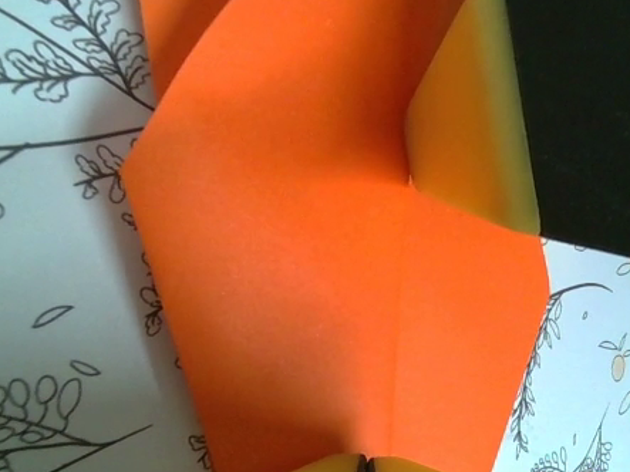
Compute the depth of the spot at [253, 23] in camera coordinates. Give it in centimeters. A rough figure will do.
The camera is 9 centimeters from the spot at [253, 23].
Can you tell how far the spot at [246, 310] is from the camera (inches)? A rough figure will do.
The camera is 3 inches from the spot at [246, 310].
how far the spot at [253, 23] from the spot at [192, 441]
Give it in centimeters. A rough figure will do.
6 centimeters or so.
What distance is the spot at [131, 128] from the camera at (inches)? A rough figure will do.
The depth is 3 inches.
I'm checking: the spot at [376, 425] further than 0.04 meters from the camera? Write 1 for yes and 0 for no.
1
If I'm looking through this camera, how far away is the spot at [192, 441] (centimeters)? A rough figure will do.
Its depth is about 8 centimeters.
